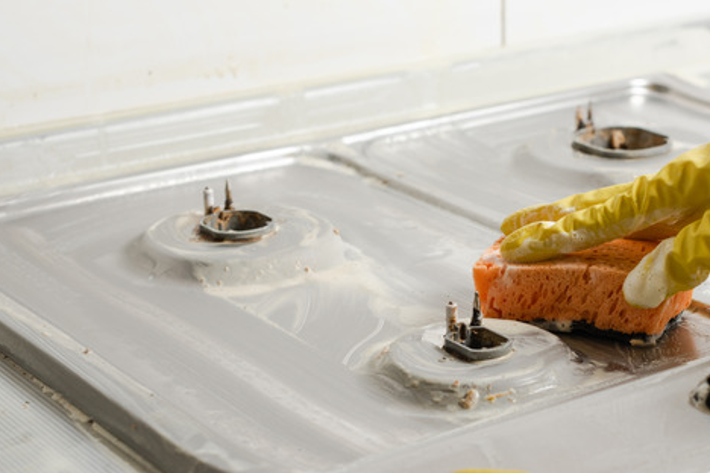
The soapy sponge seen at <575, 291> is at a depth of 78.0 cm.
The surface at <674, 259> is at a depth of 74.9 cm.
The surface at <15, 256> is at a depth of 83.7 cm.
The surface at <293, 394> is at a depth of 73.7 cm.
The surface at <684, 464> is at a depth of 67.0 cm.
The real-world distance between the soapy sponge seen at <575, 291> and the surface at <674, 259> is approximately 5.2 cm.
